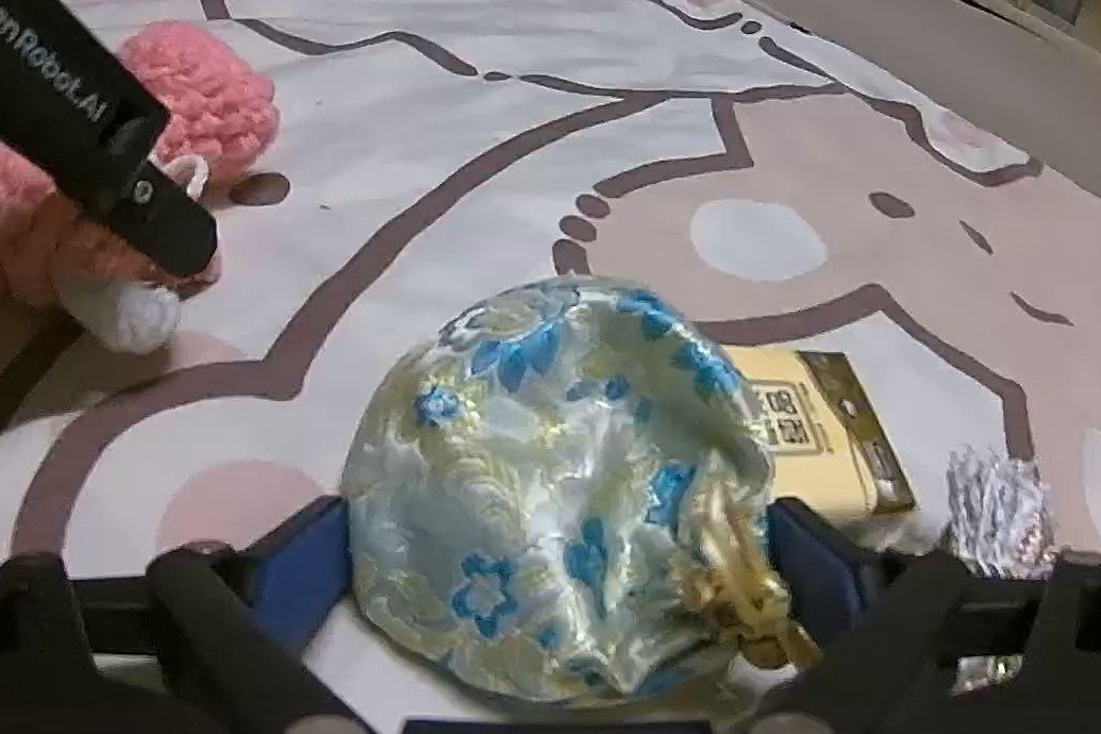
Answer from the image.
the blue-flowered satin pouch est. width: 7 cm
